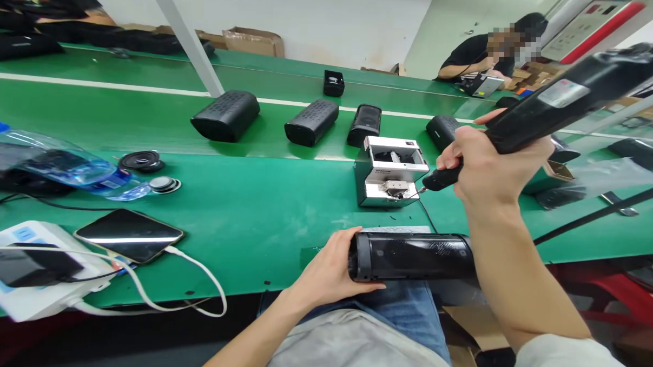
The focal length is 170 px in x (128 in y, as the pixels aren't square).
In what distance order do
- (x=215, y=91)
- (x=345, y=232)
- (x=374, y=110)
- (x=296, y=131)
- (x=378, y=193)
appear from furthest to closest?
(x=215, y=91), (x=374, y=110), (x=296, y=131), (x=378, y=193), (x=345, y=232)

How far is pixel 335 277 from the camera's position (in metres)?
0.272

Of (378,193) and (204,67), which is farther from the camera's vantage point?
(204,67)

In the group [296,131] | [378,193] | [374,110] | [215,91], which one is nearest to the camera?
[378,193]

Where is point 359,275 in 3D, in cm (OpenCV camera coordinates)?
(5.1, 18.3, 25.7)

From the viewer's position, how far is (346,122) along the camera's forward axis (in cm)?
69.9

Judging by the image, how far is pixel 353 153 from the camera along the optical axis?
22.71 inches

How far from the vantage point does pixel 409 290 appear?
15.68 inches

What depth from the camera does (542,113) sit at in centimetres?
10.6

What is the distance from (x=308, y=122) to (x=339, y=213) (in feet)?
1.140

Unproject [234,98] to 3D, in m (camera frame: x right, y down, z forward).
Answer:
(-0.273, -0.345, 0.543)

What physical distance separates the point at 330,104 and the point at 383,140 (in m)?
0.306

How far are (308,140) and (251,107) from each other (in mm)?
250

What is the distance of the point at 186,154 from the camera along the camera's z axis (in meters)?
0.512

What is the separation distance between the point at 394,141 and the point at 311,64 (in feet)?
4.624

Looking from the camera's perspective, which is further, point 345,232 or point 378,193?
point 378,193

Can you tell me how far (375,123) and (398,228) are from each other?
437 millimetres

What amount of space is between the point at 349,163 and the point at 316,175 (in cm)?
11.7

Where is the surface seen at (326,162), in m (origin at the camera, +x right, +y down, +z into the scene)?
(0.004, -0.084, 0.514)

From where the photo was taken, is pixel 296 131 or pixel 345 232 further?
pixel 296 131

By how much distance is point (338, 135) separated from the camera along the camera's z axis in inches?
26.45

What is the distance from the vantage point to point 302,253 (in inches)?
13.85

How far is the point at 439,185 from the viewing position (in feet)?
0.725
